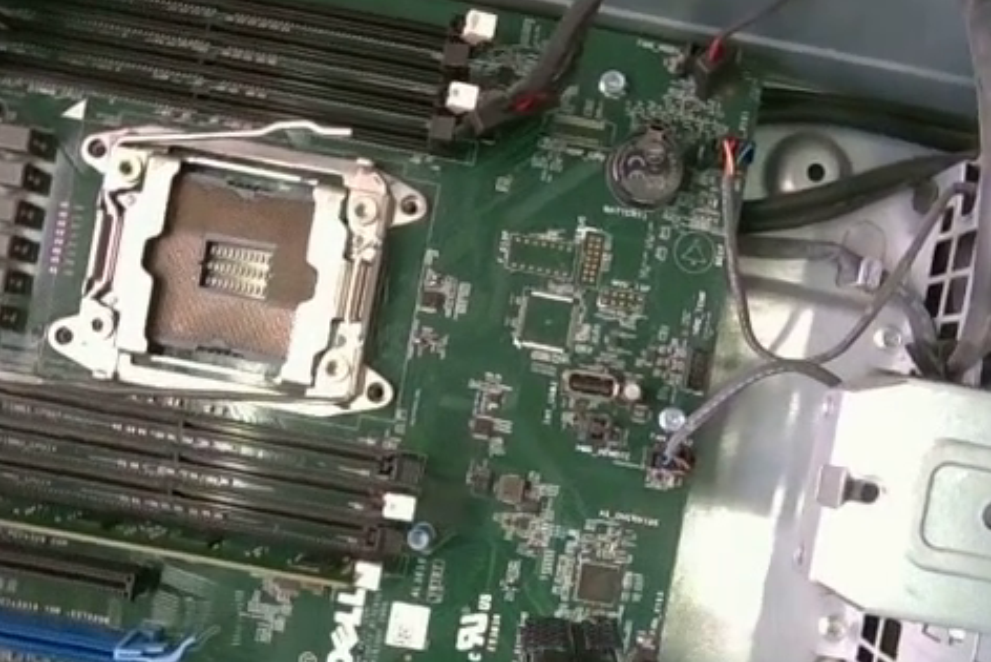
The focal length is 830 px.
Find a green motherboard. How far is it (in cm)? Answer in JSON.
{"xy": [530, 280], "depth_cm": 24.7}
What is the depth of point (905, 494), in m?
0.167
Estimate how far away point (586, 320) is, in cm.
24.8
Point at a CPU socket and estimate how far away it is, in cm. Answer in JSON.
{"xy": [236, 249], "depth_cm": 24.4}
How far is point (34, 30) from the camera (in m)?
0.240
